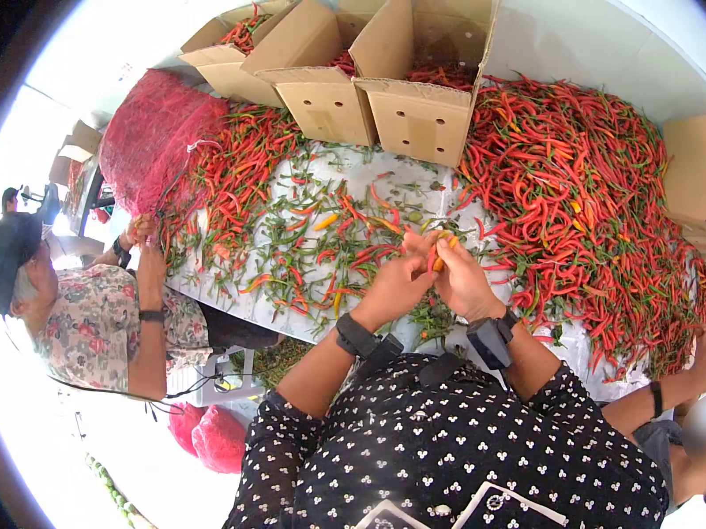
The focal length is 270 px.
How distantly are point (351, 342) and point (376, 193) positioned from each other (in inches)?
11.48

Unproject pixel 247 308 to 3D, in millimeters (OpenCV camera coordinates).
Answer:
(-221, 89, 529)

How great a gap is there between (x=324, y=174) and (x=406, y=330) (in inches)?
13.55

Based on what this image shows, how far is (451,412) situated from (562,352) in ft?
1.183

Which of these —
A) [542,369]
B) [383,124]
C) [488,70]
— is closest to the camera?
[542,369]

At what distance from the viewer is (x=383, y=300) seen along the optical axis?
328mm

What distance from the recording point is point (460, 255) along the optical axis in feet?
1.100

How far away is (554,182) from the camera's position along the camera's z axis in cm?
35.8

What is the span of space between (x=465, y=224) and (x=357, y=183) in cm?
22.0

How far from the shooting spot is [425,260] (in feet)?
1.210

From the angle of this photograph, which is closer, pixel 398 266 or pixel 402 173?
pixel 398 266

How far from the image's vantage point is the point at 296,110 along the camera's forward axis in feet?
1.422

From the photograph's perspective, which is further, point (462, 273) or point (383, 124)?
point (383, 124)

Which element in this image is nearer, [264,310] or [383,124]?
[383,124]

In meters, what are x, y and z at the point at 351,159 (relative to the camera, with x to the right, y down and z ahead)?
(-0.007, -0.213, 0.523)

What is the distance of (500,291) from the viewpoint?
44.1 centimetres

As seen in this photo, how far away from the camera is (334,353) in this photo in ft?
1.039

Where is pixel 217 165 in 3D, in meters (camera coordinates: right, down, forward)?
(-0.337, -0.241, 0.572)

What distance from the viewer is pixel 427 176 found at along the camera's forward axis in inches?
18.98

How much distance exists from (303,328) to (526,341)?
375mm

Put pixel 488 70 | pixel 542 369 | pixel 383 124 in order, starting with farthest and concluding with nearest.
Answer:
pixel 488 70
pixel 383 124
pixel 542 369

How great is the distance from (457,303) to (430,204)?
0.209m

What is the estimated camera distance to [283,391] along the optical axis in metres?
0.302
